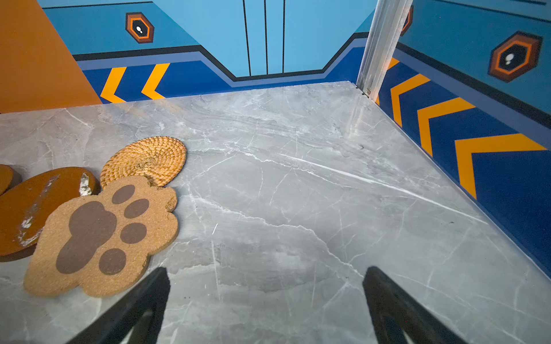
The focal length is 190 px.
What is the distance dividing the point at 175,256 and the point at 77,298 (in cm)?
8.2

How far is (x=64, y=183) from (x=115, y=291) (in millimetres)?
160

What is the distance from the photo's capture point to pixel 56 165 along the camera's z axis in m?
0.271

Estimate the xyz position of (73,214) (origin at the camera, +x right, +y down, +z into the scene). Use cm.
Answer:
(-20.3, 4.7, 20.1)

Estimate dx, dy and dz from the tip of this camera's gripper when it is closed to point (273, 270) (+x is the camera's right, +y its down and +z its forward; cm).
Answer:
(0.5, 3.7, 7.8)

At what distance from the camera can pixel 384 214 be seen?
206 millimetres

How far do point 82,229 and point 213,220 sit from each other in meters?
0.127

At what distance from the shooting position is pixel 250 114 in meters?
0.347

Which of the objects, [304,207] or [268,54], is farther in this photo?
[268,54]

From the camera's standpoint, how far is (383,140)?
28.8 cm

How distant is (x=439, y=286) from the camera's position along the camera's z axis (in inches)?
6.35

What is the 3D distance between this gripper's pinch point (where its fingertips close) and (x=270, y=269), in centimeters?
8.7

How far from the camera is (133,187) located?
223mm

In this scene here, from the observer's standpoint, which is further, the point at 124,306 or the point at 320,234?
the point at 320,234

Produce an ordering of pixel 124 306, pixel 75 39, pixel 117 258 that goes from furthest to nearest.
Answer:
1. pixel 75 39
2. pixel 117 258
3. pixel 124 306

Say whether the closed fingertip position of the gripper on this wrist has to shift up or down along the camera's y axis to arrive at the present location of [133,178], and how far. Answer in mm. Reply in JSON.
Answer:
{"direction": "up", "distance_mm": 37}

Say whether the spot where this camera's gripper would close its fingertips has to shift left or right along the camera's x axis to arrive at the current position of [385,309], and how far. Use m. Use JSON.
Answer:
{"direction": "right", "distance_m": 0.049}

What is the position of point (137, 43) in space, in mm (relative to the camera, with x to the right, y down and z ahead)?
(-242, -214, 357)

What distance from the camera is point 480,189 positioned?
0.864 feet

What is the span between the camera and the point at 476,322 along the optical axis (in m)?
0.145

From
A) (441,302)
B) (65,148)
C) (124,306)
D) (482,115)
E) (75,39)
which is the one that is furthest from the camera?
(75,39)

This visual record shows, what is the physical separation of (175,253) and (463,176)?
39.4 centimetres

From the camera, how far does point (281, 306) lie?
0.155m

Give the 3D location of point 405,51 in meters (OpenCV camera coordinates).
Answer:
(0.254, -0.200, 0.359)

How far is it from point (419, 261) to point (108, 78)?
0.563 metres

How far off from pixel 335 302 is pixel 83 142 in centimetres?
40.2

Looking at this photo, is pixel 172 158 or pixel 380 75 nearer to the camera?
pixel 172 158
